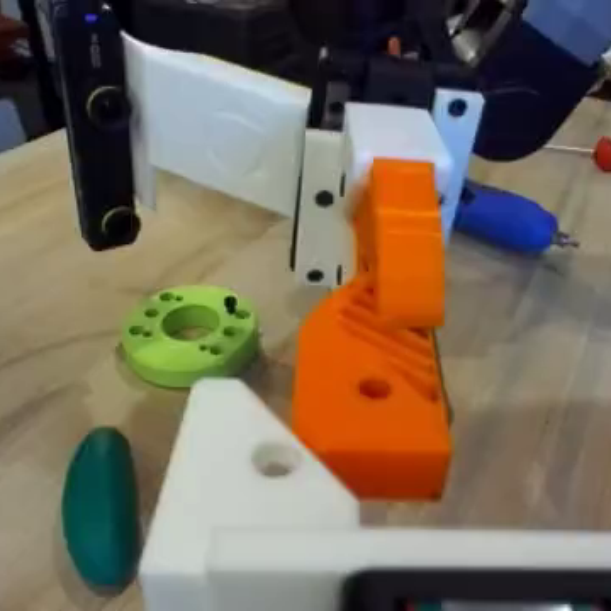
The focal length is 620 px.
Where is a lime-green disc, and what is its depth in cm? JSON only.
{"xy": [192, 325], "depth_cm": 43.3}
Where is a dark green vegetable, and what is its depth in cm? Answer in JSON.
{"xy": [100, 528], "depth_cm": 28.2}
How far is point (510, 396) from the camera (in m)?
0.404
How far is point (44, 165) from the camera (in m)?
0.626
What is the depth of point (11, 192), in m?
0.577
